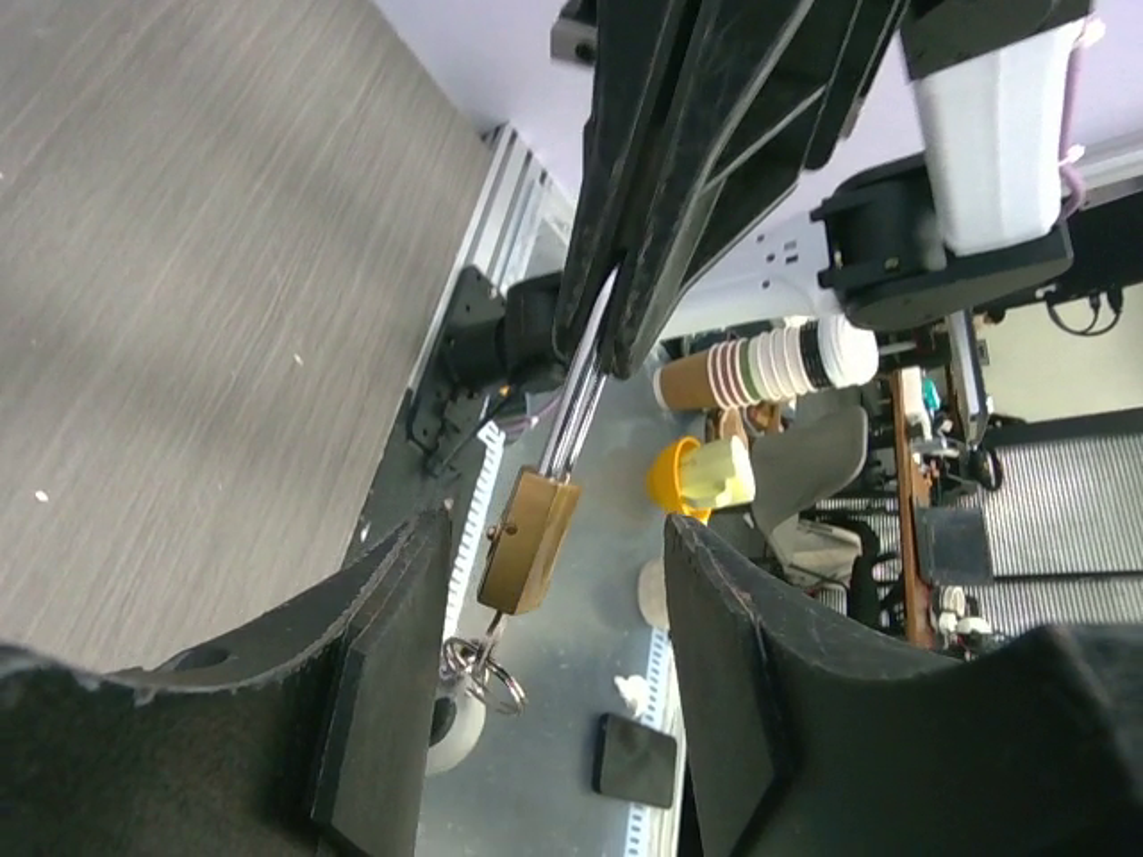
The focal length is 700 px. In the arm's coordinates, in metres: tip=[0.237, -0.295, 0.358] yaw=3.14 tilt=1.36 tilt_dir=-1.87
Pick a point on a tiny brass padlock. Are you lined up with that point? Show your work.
Tiny brass padlock: pixel (529, 538)
Spot straight below the gripper: left of the image
Offset right in the image ≈ -0.023 m, after correcting for the viewing angle (in raw pixels, the point is right of the landing spot)
Offset up in the image ≈ -0.009 m
Image right, in the arm's axes = (cos(yaw), sin(yaw)) = (cos(3.14), sin(3.14)) = (-1.000, 0.002)
Image up, in the arm's axes = (-sin(yaw), cos(yaw)) = (-0.002, -1.000)
Move = offset right × image right + offset up × image up = -0.023 × (-1.000, 0.002) + (-0.009) × (-0.002, -1.000) = (0.023, 0.009) m
Target = tip + move = (0.237, -0.295) + (0.023, 0.009) = (0.260, -0.286) m
Length of the move = √(0.023² + 0.009²) = 0.025 m
Lined up (within 0.02 m)? 0.025 ≥ 0.02, so no
